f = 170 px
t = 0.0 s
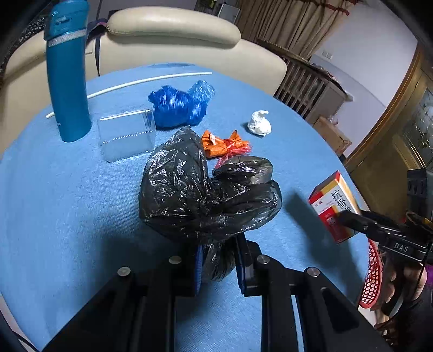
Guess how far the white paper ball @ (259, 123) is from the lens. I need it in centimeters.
about 30 cm
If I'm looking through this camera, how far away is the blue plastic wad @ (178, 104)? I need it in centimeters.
about 22 cm
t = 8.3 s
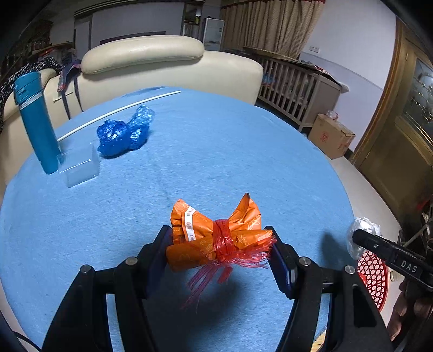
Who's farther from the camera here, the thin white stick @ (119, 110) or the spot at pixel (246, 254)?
the thin white stick @ (119, 110)
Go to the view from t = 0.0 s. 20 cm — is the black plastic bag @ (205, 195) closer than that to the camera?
yes
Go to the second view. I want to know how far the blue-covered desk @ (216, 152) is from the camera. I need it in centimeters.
about 31 cm
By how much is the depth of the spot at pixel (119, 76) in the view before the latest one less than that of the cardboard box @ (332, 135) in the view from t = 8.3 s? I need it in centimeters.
109 cm
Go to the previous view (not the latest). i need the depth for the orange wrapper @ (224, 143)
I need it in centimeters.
about 24 cm
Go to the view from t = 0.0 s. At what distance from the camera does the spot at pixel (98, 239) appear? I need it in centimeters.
about 13 cm
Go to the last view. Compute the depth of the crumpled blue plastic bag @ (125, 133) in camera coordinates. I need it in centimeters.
about 25 cm
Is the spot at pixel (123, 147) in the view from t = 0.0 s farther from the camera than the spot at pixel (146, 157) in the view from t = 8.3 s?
no
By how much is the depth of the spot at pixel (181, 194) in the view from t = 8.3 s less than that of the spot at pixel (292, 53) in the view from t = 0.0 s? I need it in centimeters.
116 cm
